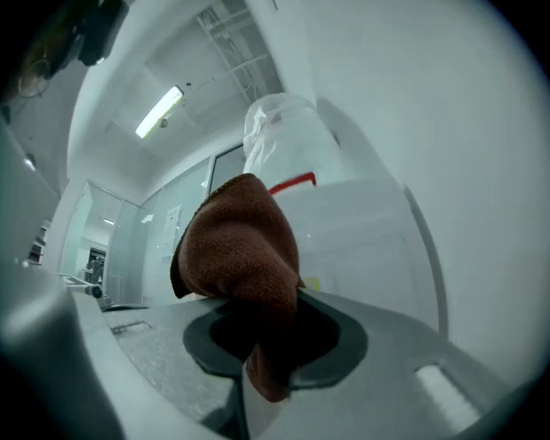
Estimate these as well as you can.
**Question:** In the actual world, the spot at [365, 223] is how far from the point at [306, 167] (inches)?
**Answer:** 5.2 inches

**Question:** Depth-wise, which is further back, the spot at [365, 223] or the point at [306, 167]?
**Answer:** The point at [306, 167]

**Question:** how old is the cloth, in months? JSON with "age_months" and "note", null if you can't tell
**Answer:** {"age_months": null, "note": "can't tell the cloth's age from a photo"}

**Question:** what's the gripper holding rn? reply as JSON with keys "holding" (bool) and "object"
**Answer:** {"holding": true, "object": "brown cloth"}

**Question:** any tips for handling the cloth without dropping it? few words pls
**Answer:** Keep a firm pinch, move smoothly

**Question:** What's the depth to the point at [213, 172] (inches)?
**Answer:** 63.4 inches

**Question:** Please determine how far apart the point at [210, 178] and the point at [347, 137] are. (Unit: inches)
**Answer:** 63.1 inches

